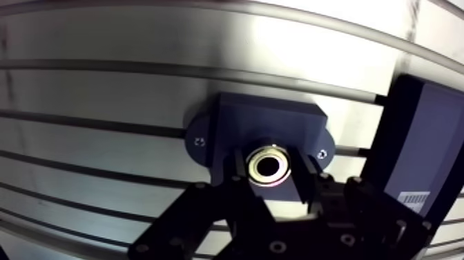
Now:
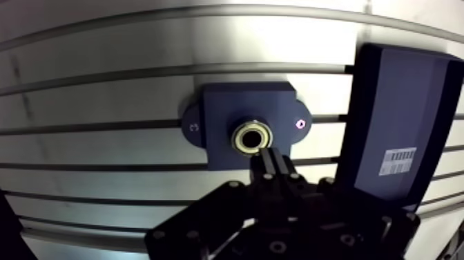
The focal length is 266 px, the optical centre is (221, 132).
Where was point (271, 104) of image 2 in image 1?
[295, 128]
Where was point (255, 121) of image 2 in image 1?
[275, 146]
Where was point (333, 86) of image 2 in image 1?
[360, 115]
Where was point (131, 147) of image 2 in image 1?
[121, 153]
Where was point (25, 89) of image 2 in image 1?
[11, 66]
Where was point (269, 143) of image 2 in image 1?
[287, 173]
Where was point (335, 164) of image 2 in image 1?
hidden
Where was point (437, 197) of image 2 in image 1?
[437, 242]
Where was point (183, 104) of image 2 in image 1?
[190, 112]
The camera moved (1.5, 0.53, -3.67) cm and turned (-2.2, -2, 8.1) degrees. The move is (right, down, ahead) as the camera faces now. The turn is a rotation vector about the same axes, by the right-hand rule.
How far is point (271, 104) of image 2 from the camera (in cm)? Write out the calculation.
In image 1: (295, 128)
Lens distortion: small
Without the rotation = (295, 128) rotated by (2.2, 2, -8.1) degrees = (303, 107)
Disparity in x = 303 − 271 = 32 px
Pixels from centre = 303 − 221 = 82 px
Depth = (focal length × move right − pixels from centre × move ahead) / disparity = (266 × 1.5 − 82 × (-3.67)) / 32 = (399 − (-300.94)) / 32 = 699.94 / 32 = 21.9 cm
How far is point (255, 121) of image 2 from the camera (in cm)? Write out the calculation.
In image 1: (275, 146)
Lens distortion: small
Without the rotation = (275, 146) rotated by (2.2, 2, -8.1) degrees = (285, 127)
Disparity in x = 285 − 255 = 30 px
Pixels from centre = 285 − 221 = 64 px
Depth = (focal length × move right − pixels from centre × move ahead) / disparity = (266 × 1.5 − 64 × (-3.67)) / 30 = (399 − (-234.88)) / 30 = 633.88 / 30 = 21.1 cm
